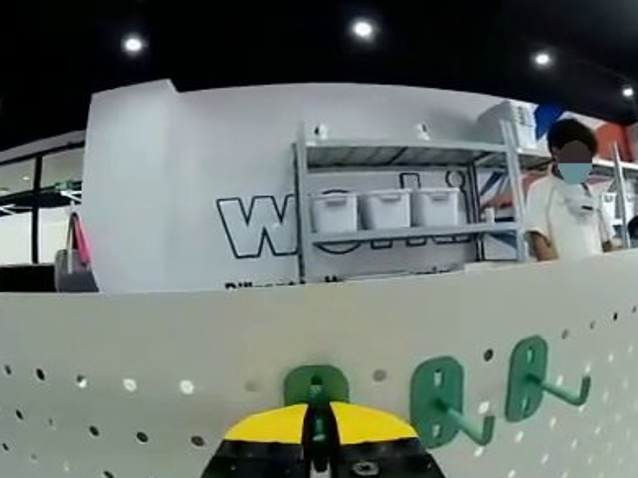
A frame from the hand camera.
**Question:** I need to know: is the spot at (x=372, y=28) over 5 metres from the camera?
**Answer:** no

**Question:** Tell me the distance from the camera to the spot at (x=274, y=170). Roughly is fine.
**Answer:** 2.6 metres

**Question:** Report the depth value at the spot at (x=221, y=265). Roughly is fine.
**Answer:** 2.5 metres

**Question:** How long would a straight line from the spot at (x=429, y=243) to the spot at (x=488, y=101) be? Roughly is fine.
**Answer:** 1.6 metres

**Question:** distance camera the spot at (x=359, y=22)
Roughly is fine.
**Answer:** 2.2 metres

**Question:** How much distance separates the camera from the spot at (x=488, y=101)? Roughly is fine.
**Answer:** 2.9 metres

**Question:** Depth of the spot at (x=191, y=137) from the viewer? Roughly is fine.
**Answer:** 2.5 metres

